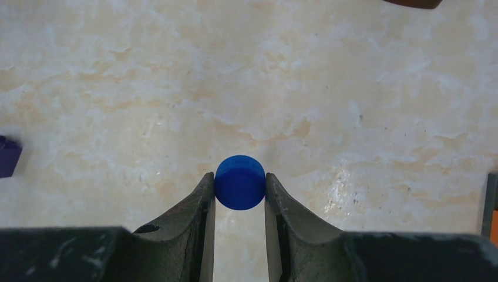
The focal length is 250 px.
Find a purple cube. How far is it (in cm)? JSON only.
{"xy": [11, 150], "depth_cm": 28.6}
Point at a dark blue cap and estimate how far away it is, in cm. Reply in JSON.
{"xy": [239, 178], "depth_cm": 13.3}
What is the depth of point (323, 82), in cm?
25.3
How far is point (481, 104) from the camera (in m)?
0.235
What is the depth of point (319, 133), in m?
0.255
